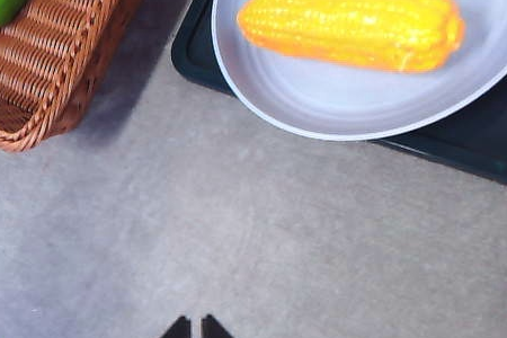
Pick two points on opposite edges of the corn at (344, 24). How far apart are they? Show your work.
True size ~ 13.7 cm
Edge pixels: (238, 15), (463, 35)
Apparent size = sqrt((463 - 238)**2 + (35 - 15)**2) = 226 px
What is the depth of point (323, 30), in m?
0.30
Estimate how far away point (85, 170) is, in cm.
40.9
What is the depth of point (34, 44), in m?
0.45
